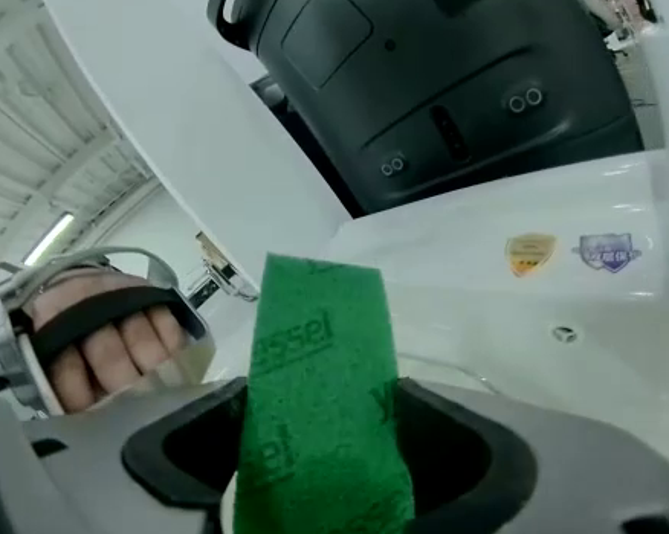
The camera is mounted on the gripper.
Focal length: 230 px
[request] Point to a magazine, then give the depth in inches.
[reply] not visible
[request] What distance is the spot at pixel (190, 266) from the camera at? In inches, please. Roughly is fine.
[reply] 118 inches
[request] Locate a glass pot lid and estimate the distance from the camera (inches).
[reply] not in frame
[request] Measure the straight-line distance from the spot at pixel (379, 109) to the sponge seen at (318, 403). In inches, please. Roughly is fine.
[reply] 16 inches
